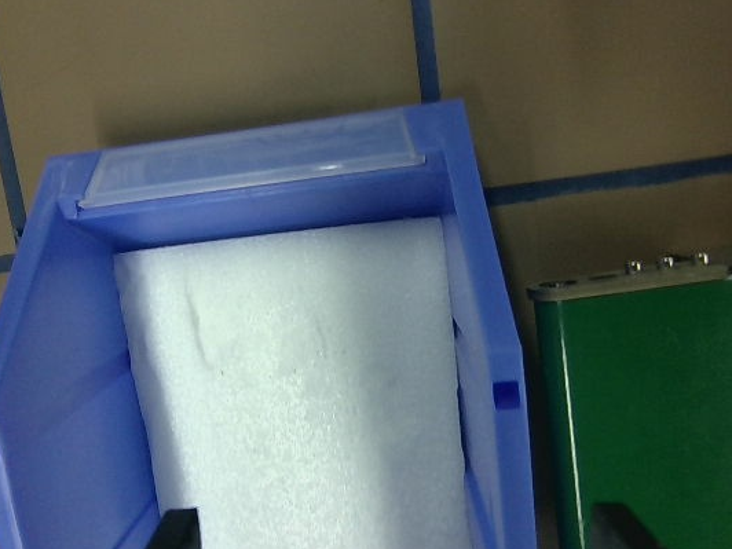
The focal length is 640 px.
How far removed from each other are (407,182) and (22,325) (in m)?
0.172

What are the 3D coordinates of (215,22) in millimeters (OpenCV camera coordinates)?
(-80, -134, 340)

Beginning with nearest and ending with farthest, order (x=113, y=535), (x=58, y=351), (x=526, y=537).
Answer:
(x=526, y=537)
(x=58, y=351)
(x=113, y=535)

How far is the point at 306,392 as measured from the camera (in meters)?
0.332

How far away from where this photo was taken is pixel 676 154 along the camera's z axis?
1.119 feet

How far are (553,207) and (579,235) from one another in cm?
2.1

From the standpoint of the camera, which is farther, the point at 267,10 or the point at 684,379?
the point at 267,10

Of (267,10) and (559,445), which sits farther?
(267,10)

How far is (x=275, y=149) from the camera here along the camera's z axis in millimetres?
292

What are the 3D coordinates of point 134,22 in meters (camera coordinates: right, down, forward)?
(-0.124, -0.135, 0.341)

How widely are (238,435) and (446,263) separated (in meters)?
0.142

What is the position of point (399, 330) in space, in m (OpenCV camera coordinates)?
(0.017, 0.029, 0.326)

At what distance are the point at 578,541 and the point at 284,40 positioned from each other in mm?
288

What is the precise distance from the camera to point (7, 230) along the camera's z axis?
0.358 metres

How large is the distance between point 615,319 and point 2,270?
329 millimetres

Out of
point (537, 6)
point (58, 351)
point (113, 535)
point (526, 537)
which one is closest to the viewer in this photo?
point (526, 537)

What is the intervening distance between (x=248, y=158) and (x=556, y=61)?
16.9 centimetres

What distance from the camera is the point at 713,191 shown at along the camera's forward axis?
34.3 cm

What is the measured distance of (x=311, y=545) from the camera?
34.2 centimetres

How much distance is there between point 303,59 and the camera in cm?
34.1

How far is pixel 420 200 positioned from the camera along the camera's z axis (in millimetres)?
305

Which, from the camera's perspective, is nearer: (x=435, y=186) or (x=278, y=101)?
(x=435, y=186)

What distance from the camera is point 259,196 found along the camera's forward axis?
0.944 feet
